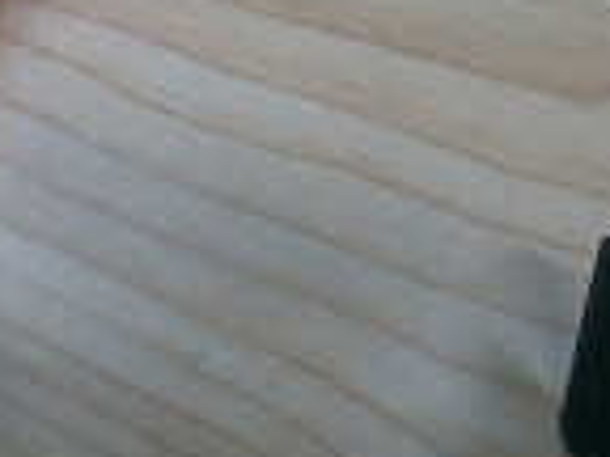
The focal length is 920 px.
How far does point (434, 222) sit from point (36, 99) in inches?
2.11

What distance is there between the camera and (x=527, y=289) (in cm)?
11.8

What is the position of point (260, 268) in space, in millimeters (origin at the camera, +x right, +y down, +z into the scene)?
(-6, 5, 113)

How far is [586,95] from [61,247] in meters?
0.07

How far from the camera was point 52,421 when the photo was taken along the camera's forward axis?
0.10 metres

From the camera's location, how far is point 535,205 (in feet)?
0.41

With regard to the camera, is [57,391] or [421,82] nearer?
[57,391]

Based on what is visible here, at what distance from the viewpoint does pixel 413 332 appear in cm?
11.2

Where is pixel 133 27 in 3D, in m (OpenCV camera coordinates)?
(-0.024, -0.028, 0.127)

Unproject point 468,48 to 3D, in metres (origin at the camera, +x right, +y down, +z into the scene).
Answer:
(0.022, -0.025, 0.135)

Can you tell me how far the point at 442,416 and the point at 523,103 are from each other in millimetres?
47

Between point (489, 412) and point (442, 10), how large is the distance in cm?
5.9

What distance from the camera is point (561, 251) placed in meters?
0.12

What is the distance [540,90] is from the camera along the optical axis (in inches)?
5.25

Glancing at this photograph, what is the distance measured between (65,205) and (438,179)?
0.05 m

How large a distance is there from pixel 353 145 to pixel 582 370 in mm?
41

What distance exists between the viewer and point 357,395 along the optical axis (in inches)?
4.23

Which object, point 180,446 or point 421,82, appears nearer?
point 180,446

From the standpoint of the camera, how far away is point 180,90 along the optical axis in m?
0.12

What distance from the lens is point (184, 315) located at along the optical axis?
0.355ft
